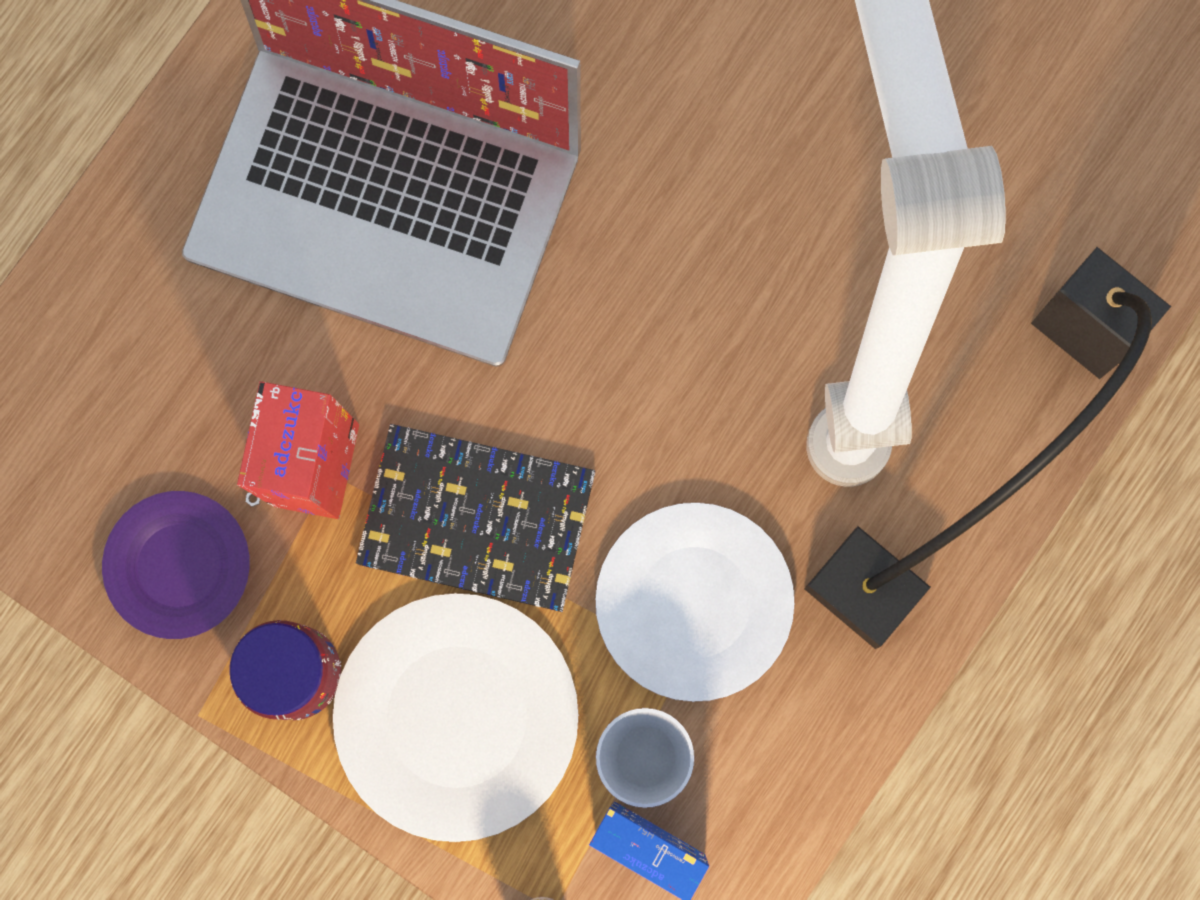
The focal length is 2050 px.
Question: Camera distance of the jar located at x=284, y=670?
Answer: roughly 1.83 metres

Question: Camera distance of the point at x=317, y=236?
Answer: roughly 1.98 metres

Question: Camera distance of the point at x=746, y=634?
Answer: roughly 1.92 metres

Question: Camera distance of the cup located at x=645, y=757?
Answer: roughly 1.91 metres

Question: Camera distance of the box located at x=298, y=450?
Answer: roughly 1.79 metres

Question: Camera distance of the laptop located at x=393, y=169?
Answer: roughly 1.99 metres

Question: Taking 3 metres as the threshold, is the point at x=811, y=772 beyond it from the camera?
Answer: no

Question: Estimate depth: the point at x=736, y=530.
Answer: roughly 1.93 metres

